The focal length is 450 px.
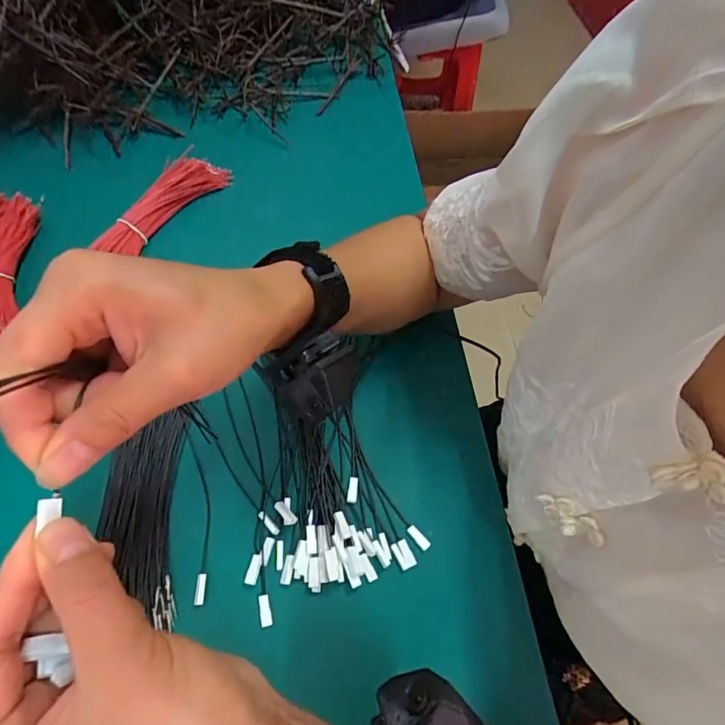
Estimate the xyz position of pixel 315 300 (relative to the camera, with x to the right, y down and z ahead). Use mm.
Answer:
(-26, -34, 248)

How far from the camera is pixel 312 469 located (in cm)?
35.4

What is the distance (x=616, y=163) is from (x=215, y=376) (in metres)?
0.212

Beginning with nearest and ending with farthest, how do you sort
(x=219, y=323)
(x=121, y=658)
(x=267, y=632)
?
(x=121, y=658) < (x=219, y=323) < (x=267, y=632)

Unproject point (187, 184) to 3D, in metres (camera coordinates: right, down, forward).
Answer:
(-0.191, -0.194, 0.498)

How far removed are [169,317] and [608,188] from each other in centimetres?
21.4

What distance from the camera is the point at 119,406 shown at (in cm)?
16.6

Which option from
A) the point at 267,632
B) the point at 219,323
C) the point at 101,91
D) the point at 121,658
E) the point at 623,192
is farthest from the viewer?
the point at 101,91

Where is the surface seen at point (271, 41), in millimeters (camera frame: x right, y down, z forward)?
(-129, -455, 651)

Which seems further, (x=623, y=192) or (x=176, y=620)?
(x=176, y=620)

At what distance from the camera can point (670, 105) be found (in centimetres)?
20.0

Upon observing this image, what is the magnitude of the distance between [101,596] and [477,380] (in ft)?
1.897

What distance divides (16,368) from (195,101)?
0.533 metres

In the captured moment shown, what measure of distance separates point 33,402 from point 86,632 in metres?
0.078

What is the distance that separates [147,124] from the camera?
1.776 feet

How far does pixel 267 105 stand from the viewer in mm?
592

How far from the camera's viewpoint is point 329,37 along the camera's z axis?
2.312ft

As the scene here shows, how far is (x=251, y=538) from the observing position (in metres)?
0.330

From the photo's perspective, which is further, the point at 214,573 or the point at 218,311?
the point at 214,573

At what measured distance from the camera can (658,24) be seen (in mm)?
212

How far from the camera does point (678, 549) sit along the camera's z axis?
22.5 cm

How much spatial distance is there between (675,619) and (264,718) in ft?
0.640

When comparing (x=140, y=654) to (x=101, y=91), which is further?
(x=101, y=91)
